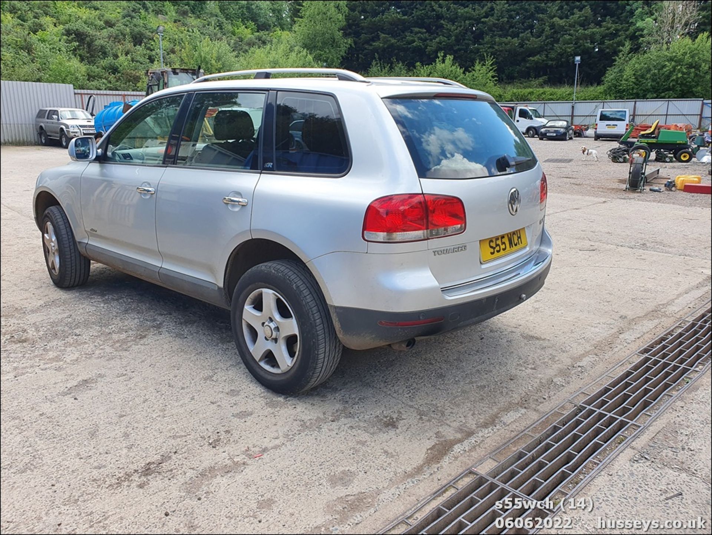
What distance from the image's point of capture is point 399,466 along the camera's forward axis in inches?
109

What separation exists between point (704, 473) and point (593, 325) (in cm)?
199

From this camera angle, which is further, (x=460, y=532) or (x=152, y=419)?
(x=152, y=419)

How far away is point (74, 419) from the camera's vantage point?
3080 millimetres

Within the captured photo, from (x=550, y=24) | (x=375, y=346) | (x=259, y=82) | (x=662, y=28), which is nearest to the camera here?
(x=375, y=346)

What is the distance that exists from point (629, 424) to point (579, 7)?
6525 centimetres

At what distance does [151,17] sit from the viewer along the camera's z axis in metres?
55.8

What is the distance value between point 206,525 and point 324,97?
226 centimetres

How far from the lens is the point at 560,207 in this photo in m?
10.3

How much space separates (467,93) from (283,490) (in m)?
2.50

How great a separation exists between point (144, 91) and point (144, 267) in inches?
1384

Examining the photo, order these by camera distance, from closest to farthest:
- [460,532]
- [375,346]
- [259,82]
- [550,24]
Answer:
[460,532]
[375,346]
[259,82]
[550,24]

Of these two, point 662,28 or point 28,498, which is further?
point 662,28

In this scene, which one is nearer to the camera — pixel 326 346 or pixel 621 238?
pixel 326 346

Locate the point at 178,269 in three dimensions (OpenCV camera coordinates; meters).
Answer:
(-1.22, 0.02, 3.97)

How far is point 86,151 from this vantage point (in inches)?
185

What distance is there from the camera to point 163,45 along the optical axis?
161 feet

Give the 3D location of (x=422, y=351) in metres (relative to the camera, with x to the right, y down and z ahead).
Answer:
(0.47, 0.60, 4.11)

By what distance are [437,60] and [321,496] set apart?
63564 millimetres

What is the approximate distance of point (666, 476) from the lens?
8.84 feet

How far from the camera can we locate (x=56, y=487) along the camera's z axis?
8.34 feet

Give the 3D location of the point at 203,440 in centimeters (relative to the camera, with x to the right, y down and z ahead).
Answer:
(-77, 87, 293)

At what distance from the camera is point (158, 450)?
283 cm
